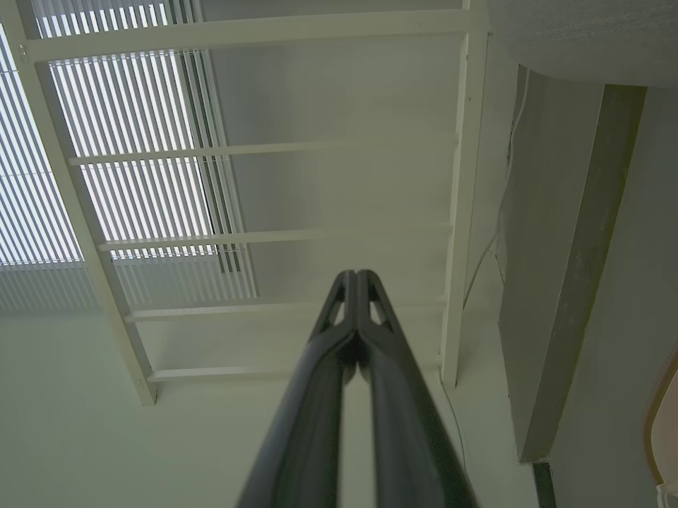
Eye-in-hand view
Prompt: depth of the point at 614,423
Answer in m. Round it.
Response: 0.64 m

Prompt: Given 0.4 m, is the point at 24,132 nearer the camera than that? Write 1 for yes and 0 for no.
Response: 0

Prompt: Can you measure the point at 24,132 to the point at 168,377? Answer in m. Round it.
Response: 0.81 m

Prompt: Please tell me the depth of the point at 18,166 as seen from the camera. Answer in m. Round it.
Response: 1.00 m

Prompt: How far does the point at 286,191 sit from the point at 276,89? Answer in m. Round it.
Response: 0.28 m

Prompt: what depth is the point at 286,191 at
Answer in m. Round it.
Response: 1.04 m

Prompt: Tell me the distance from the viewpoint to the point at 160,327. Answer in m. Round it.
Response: 1.06 m

